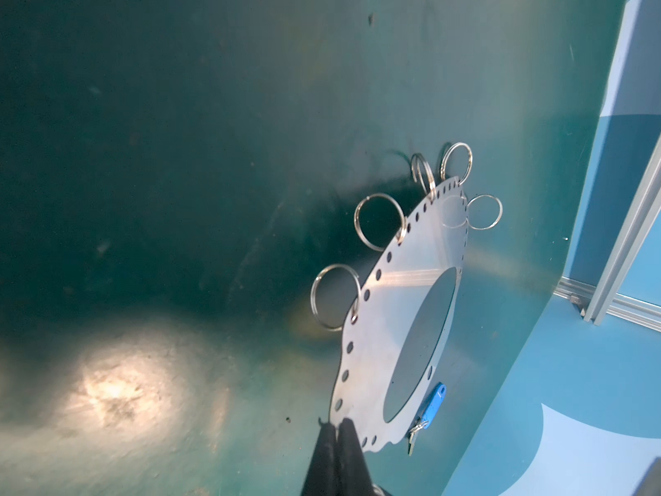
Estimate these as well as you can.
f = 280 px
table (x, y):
(116, 172)
